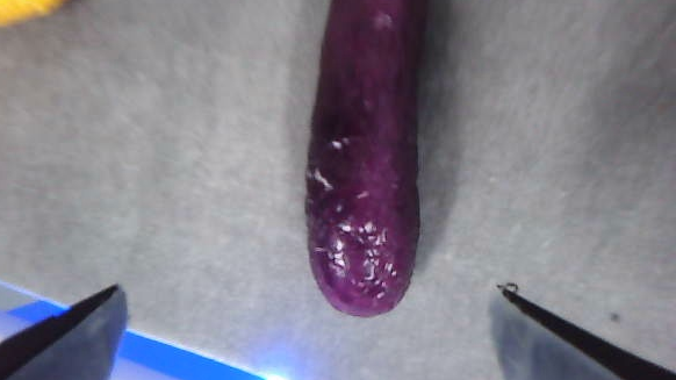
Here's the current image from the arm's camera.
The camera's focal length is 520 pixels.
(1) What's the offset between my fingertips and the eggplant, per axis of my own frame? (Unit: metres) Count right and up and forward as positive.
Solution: (+0.017, +0.029, +0.057)
